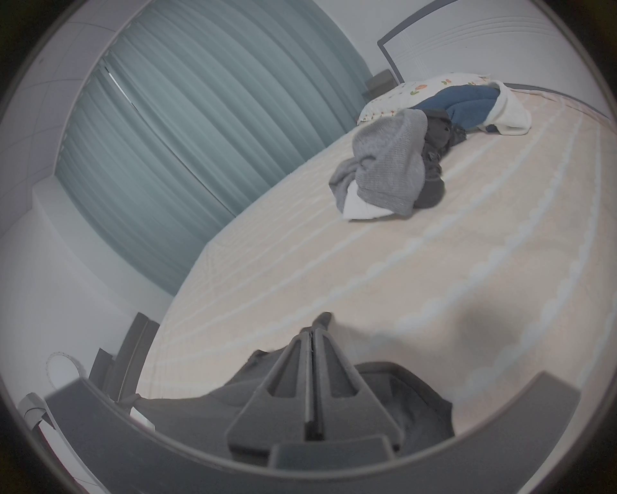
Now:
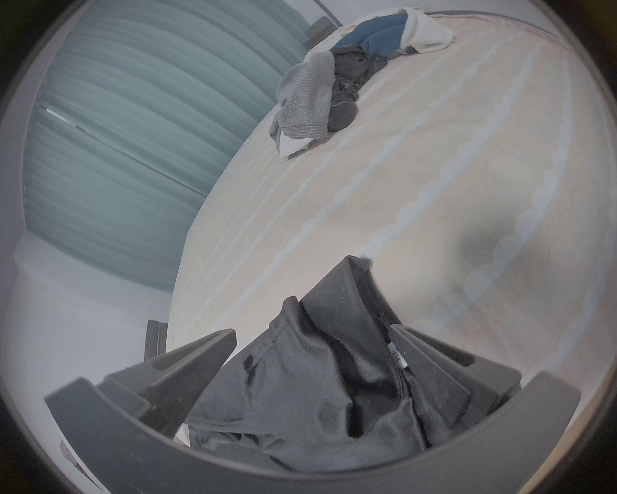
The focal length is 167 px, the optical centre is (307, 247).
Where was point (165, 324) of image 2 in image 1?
[155, 323]
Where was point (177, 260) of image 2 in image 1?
[186, 266]
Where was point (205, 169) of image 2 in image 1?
[240, 189]
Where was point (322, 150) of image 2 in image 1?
[402, 229]
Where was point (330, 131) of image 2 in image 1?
[414, 208]
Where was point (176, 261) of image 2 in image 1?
[185, 267]
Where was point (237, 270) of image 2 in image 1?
[262, 339]
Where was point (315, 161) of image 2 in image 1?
[393, 242]
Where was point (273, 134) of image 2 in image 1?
[333, 184]
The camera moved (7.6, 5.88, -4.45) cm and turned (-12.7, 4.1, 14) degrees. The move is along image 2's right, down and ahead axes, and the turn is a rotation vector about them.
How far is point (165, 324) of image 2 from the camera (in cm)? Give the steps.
Same point in image 1: (155, 323)
Lens distortion: too large to triangulate
Depth: about 162.5 cm
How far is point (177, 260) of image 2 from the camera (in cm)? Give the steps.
Same point in image 1: (186, 266)
Lens distortion: too large to triangulate
Depth: about 179.0 cm
